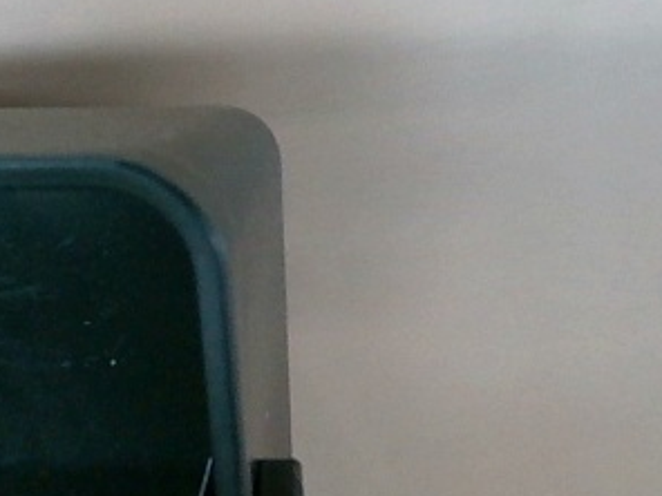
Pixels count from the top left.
From where the picture was taken, the spot at (x=549, y=155) is about 338 mm away.
Along the camera's viewing axis, the spot at (x=488, y=229) is 348 mm out.
The picture puts the spot at (x=490, y=396) at a depth of 369 mm.
